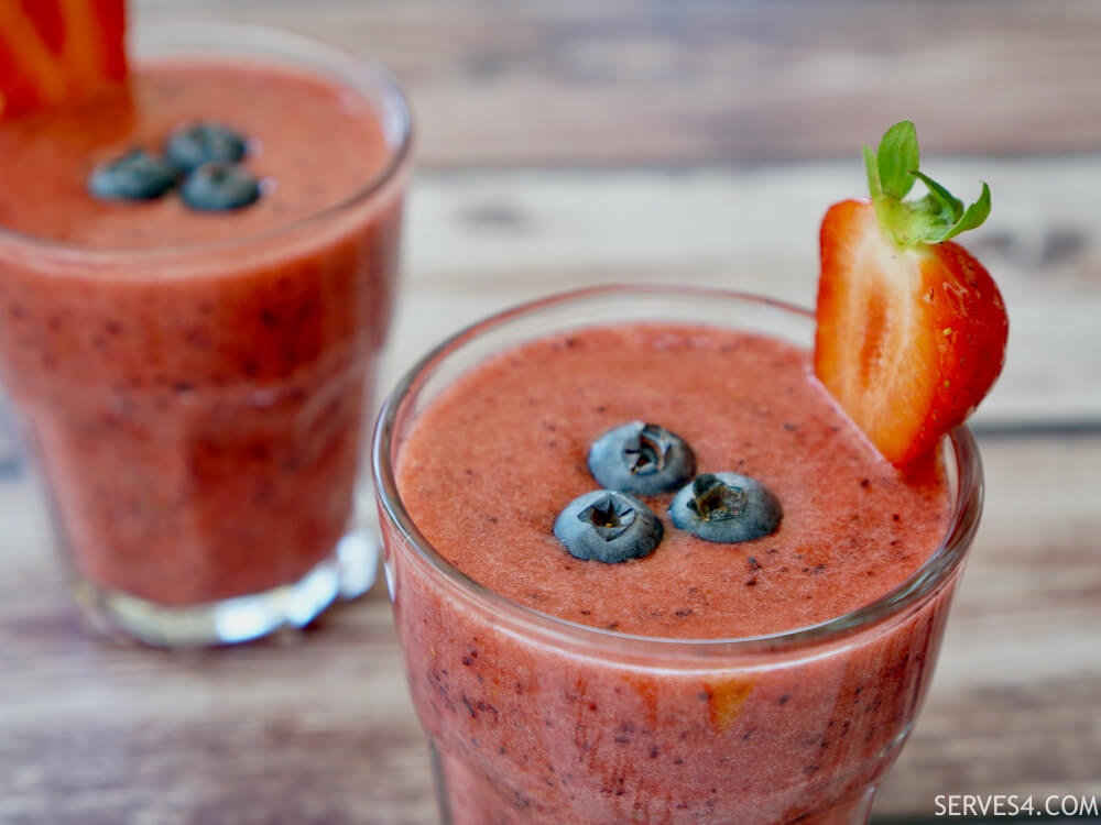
(1) Please report the distance between the lens and pixel [640, 347]. (Unit: inches)
Solution: 13.6 in
(2) please estimate depth for the blueberry at [726, 508]
(Unit: inches)
Solution: 11.9 in
(3) Find which of the strawberry slice garnish at [904, 306] and pixel [751, 165] lies farther from the camera.
Solution: pixel [751, 165]
(4) i need the depth for the strawberry stem at [922, 210]
(Unit: inches)
Solution: 11.9 in
(5) Can you see whether the glass base at [236, 611] or the glass rim at [666, 645] is farther from the camera?
Solution: the glass base
(6) How far away from the viewer does pixel [1017, 404] sit? (Unit: inches)
Solution: 18.6 in
